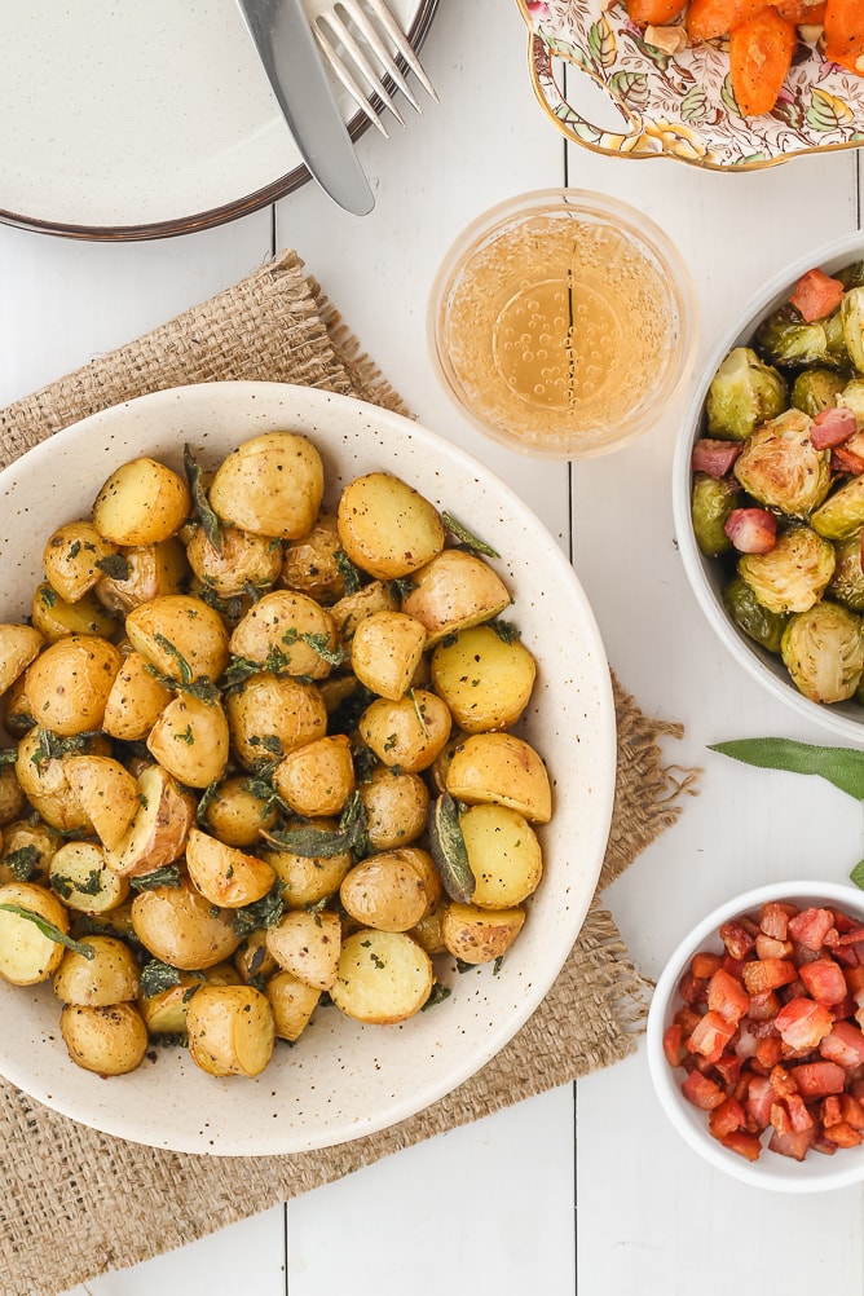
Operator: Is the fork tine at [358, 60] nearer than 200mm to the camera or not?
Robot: no
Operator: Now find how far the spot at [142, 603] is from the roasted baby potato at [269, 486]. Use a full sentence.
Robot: In the real scene, the roasted baby potato at [269, 486] and the spot at [142, 603] are separated by 61mm, point to point.
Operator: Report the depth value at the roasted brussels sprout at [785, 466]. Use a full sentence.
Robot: From the lens, the roasted brussels sprout at [785, 466] is about 603mm away.
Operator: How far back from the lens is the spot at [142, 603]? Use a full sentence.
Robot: The estimated depth of the spot at [142, 603] from the camera is 607mm.
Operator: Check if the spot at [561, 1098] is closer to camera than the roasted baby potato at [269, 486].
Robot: no
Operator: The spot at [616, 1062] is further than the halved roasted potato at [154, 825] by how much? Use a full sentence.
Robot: The spot at [616, 1062] sits deeper in the scene than the halved roasted potato at [154, 825], by 101mm.
